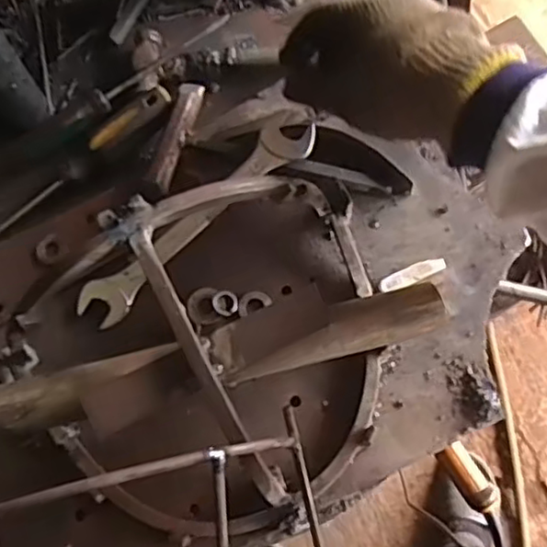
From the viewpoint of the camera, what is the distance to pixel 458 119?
14.54 inches

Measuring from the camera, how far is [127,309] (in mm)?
464

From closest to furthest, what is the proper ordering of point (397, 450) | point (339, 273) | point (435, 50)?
point (435, 50) < point (397, 450) < point (339, 273)

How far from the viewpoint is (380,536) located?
45.70 inches

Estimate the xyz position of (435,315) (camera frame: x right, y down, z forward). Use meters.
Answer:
(0.099, 0.026, 0.402)

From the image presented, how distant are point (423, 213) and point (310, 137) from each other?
10.0cm

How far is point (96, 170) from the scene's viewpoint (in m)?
0.507

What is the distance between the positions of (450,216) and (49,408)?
0.306 m

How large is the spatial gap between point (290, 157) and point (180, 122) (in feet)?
0.294

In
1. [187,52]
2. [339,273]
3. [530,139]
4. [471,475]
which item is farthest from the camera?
[471,475]

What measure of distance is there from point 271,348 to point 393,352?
11.9 cm

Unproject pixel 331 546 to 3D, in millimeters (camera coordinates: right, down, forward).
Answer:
(104, 491, 1153)

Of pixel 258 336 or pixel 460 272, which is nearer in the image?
pixel 258 336

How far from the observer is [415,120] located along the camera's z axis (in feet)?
1.278

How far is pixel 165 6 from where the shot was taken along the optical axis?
0.573 metres

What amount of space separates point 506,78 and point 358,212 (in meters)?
0.151

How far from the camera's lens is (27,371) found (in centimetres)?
43.8

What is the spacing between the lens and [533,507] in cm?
117.3

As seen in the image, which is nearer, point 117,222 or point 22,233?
point 117,222

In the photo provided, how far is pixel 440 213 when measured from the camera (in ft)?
1.582

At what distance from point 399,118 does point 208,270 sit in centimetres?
17.2

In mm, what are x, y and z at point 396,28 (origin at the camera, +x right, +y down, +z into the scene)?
(70, -140, 379)

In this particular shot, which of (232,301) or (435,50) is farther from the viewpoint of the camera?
(232,301)
